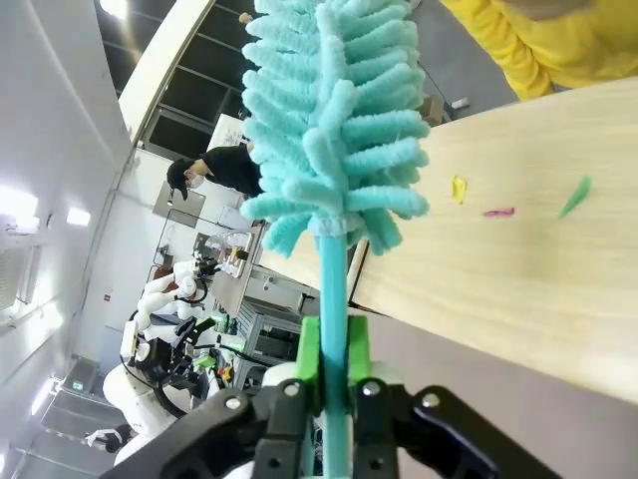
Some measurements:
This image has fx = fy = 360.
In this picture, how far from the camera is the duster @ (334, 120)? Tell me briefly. It's 0.11 m away.
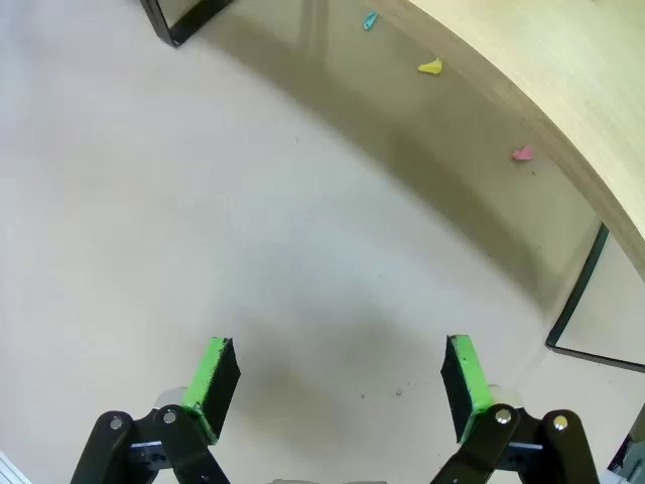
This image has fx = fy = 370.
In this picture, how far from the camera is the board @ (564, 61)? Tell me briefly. It's 0.10 m away.
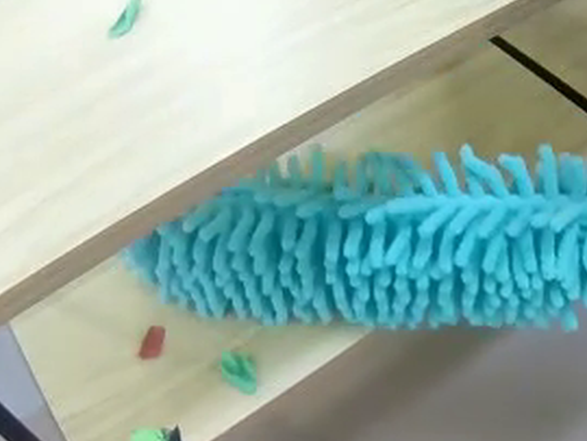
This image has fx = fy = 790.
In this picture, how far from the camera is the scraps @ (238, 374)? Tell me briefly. It's 0.44 m away.
